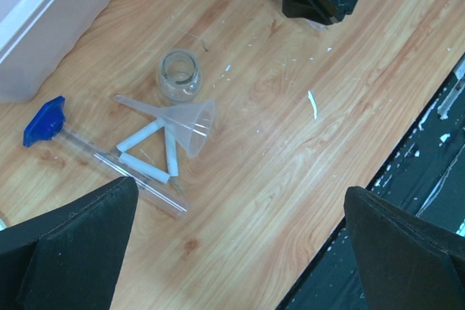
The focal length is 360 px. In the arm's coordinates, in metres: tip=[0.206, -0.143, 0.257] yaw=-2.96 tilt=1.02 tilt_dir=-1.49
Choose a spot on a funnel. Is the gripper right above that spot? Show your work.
Funnel: pixel (188, 118)
Spot straight below the gripper: (206, 191)
Gap right in the image ≈ -0.022 m
Gap up in the image ≈ 0.069 m
Image right, in the arm's axes = (cos(yaw), sin(yaw)) = (cos(-2.96), sin(-2.96)) = (-0.984, -0.181)
Image up, in the arm's axes = (-sin(yaw), cos(yaw)) = (0.181, -0.984)
Move = gap right · image right + gap up · image up = -0.022 · (-0.984, -0.181) + 0.069 · (0.181, -0.984) = (0.034, -0.064) m
Target = tip + move = (0.206, -0.143) + (0.034, -0.064) = (0.240, -0.207) m
Length of the move = √(0.034² + (-0.064)²) = 0.072 m
Lined up (within 0.02 m)? 0.072 ≥ 0.02, so no
